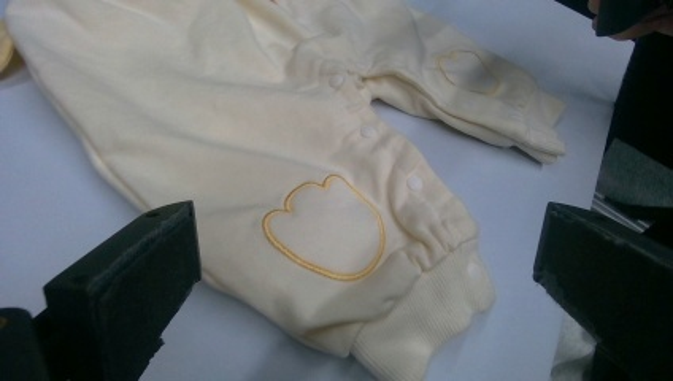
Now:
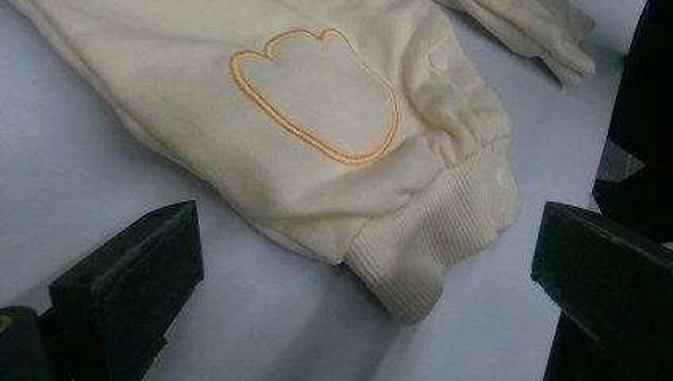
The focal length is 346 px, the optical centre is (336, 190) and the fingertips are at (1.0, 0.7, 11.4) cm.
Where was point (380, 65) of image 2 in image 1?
[371, 193]
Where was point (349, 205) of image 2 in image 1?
[348, 315]
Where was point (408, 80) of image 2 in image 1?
[393, 202]
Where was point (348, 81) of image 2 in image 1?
[344, 216]
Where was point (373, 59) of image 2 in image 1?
[366, 189]
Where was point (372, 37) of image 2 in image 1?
[363, 172]
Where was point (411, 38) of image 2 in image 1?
[392, 170]
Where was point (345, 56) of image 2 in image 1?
[342, 194]
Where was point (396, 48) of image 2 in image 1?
[381, 179]
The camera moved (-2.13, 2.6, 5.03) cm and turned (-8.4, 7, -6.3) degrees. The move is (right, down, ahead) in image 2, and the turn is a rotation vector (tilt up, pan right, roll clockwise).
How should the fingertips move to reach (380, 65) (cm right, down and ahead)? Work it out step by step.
In image 1: (371, 193)
Lens distortion: small
Without the rotation = (371, 193) rotated by (8.4, -7, 6.3) degrees = (331, 144)
Disparity in y = 144 - 65 = 79 px
Pixels from centre = 144 - 190 = -46 px
Depth = (focal length * move down - pixels from centre * move ahead) / disparity = (346 * 2.6 - (-46) * 5.03) / 79 = (899.6 - (-231.38)) / 79 = 1130.98 / 79 = 14.3 cm
Right of the camera = (x - centre x) * depth / focal length = (380 - 336) * 14.3 / 346 = 1.8 cm
Down from the camera = (y - centre y) * depth / focal length = (65 - 190) * 14.3 / 346 = -5.2 cm
From the fingertips = (right, down, depth) - fingertips = (1.8, -5.2, 14.3) - (1.0, 0.7, 11.4) = (0.8, -5.9, 2.9) cm
Between the fingers? no
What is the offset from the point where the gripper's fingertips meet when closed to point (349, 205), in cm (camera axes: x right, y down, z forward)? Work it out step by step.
In image 1: (348, 315)
Lens distortion: small
Without the rotation = (348, 315) rotated by (8.4, -7, 6.3) degrees = (295, 259)
Disparity in x = 295 - 349 = -54 px
Pixels from centre = 295 - 336 = -41 px
Depth = (focal length * move right - pixels from centre * move ahead) / disparity = (346 * (-2.13) - (-41) * 5.03) / (-54) = (-736.98 - (-206.23)) / (-54) = -530.75 / (-54) = 9.8 cm
Right of the camera = (x - centre x) * depth / focal length = (349 - 336) * 9.8 / 346 = 0.4 cm
Down from the camera = (y - centre y) * depth / focal length = (205 - 190) * 9.8 / 346 = 0.4 cm
From the fingertips = (right, down, depth) - fingertips = (0.4, 0.4, 9.8) - (1.0, 0.7, 11.4) = (-0.6, -0.3, -1.6) cm
Between the fingers? yes
